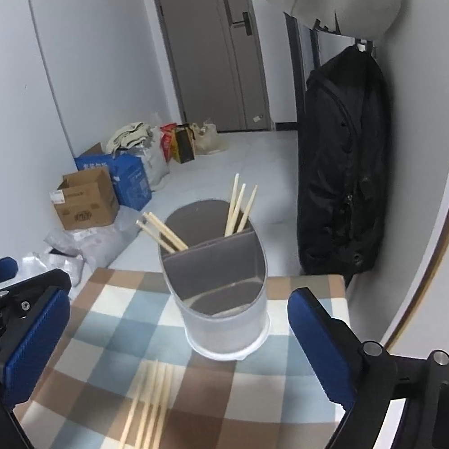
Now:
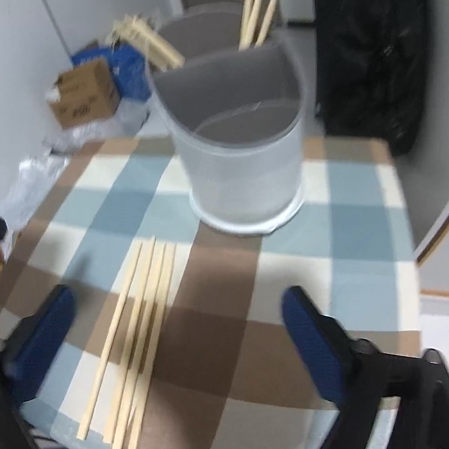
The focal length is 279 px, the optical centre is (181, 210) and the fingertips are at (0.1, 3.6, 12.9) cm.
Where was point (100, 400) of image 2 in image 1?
out of view
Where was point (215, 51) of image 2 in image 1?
[208, 240]
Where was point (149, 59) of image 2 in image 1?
[160, 243]
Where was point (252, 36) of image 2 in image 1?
[235, 221]
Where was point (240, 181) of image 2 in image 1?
[221, 332]
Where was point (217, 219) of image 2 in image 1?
[205, 350]
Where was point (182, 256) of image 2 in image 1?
[179, 375]
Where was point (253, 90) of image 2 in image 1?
[233, 270]
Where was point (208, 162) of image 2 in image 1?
[199, 323]
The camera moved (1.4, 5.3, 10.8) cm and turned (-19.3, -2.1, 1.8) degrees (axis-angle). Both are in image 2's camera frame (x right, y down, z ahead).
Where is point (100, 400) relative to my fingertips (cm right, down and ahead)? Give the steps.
Same point in image 1: out of view, so can't triangulate
Estimated depth ≈ 17.7 cm
Right of the camera ≈ -6.4 cm
Down from the camera ≈ 15.1 cm
From the fingertips = (right, down, depth) − fingertips = (-6.4, 15.1, 17.7) − (0.1, 3.6, 12.9) = (-6.5, 11.5, 4.8) cm
Would closing now pinch that exact spot? no
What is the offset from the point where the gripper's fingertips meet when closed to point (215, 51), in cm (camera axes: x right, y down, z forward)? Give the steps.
Same point in image 1: (208, 240)
Lens distortion: too large to triangulate
Estimated depth ≈ 21.1 cm
Right of the camera ≈ 3.0 cm
Down from the camera ≈ -13.8 cm
From the fingertips = (right, down, depth) − fingertips = (3.0, -13.8, 21.1) − (0.1, 3.6, 12.9) = (2.9, -17.4, 8.2) cm
Would closing now pinch that exact spot? no
